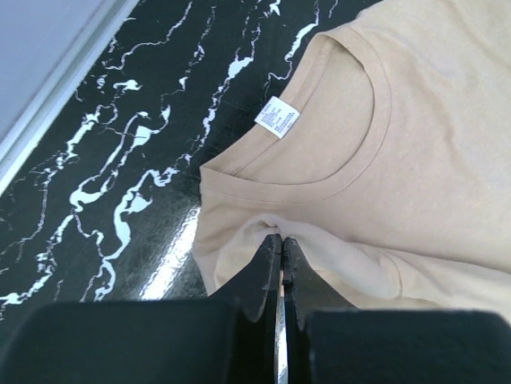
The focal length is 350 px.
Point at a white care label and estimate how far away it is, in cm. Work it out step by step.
Location: (278, 117)
Edge pixels: (265, 108), (290, 126)
Size in pixels = sqrt((290 - 265)**2 + (126 - 108)**2) = 31 px
Actual size ~ 2.9 cm
Distance = focal length * actual size / size in pixels = 350 * 2.9 / 31 = 32.7 cm
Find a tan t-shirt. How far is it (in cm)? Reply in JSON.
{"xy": [419, 179], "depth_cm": 33.6}
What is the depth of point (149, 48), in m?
0.322
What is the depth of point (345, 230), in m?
0.326
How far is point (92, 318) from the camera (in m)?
0.034
